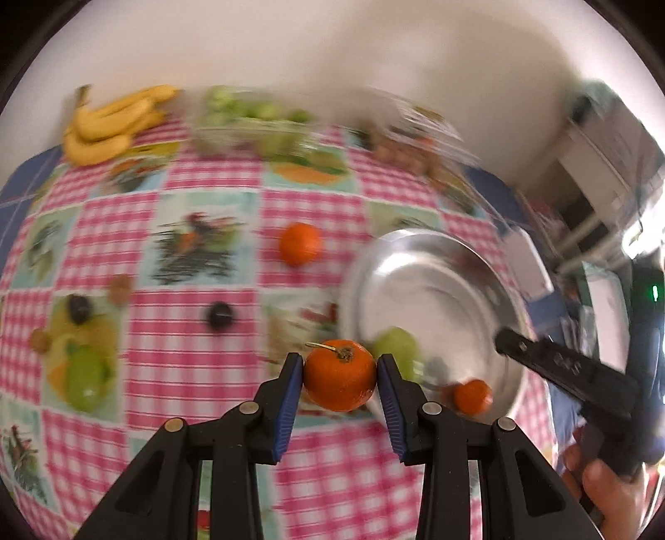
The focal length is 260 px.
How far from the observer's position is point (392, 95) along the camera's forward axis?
0.33 m

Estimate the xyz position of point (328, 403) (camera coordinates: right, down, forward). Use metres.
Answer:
(-0.004, 0.050, 0.107)

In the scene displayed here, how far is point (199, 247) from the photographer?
8.51 inches

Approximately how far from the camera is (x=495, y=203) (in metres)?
0.43

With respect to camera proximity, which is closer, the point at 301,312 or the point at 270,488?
the point at 270,488

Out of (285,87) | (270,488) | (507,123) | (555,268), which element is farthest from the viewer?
(555,268)

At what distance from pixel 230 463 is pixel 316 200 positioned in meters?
0.27

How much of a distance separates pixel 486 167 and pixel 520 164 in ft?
0.37

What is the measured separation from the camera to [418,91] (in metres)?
0.33

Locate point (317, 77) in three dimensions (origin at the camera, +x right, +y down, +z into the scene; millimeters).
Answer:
(-31, -345, 300)

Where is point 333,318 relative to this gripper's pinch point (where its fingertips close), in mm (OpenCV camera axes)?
(-3, -11, 95)

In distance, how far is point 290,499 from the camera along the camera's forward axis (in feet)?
0.48

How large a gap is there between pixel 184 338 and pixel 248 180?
0.19 metres

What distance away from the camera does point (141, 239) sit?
199 millimetres

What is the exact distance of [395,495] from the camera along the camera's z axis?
0.17m

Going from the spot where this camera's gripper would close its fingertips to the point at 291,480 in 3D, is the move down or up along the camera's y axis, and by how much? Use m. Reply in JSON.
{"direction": "down", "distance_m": 0.109}

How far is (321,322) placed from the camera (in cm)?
22.0

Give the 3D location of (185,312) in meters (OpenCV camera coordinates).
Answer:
(-0.127, 0.017, 0.189)

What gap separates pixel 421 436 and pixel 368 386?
4.5 cm

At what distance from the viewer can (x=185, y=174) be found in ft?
0.80

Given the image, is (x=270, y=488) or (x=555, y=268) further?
(x=555, y=268)

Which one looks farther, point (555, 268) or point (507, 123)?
point (555, 268)

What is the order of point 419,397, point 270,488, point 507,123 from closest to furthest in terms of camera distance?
point 419,397
point 270,488
point 507,123

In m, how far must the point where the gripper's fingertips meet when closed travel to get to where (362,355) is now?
0.02

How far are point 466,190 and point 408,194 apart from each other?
6.55 inches

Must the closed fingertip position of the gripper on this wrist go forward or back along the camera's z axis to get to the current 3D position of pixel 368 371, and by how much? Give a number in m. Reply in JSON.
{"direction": "back", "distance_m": 0.023}

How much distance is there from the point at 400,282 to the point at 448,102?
38.7 centimetres
